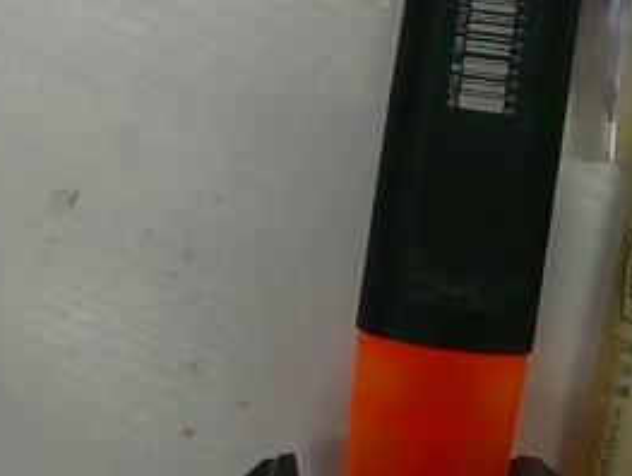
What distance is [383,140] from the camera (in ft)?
0.455

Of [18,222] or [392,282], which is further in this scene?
[18,222]

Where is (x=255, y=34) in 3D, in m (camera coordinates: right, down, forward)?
(-0.009, -0.031, 0.151)

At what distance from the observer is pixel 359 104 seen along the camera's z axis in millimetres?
150

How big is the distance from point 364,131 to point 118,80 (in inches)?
1.55

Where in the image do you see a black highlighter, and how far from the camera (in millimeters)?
[481,70], 131 millimeters

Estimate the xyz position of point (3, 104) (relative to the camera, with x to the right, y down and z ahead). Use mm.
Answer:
(-49, -21, 157)

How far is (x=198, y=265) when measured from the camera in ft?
0.515

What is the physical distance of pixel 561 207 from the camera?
14.8 centimetres

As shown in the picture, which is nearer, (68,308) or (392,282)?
(392,282)

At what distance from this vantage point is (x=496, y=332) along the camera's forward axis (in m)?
0.133

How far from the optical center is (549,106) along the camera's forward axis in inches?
5.16

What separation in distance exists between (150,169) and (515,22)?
0.062 m

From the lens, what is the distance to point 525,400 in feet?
0.502

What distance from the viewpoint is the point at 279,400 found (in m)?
0.158

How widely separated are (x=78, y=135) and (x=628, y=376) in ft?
0.313

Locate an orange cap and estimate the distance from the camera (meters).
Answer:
[438,431], 0.136 meters

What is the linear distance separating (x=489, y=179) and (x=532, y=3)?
0.025 metres
